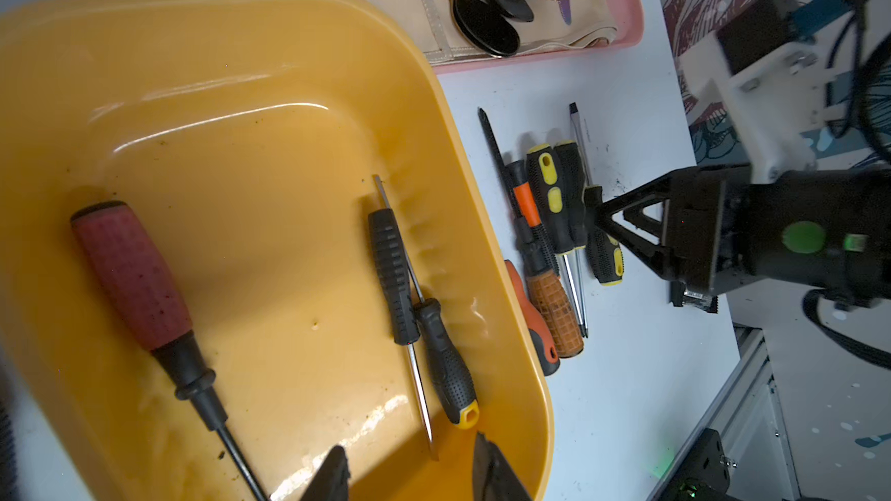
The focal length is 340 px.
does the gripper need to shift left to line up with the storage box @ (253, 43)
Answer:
yep
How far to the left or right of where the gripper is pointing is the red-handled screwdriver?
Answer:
10.6 cm to the left
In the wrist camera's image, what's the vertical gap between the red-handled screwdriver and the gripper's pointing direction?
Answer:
2.6 cm up
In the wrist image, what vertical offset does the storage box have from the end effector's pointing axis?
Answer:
10.0 cm up
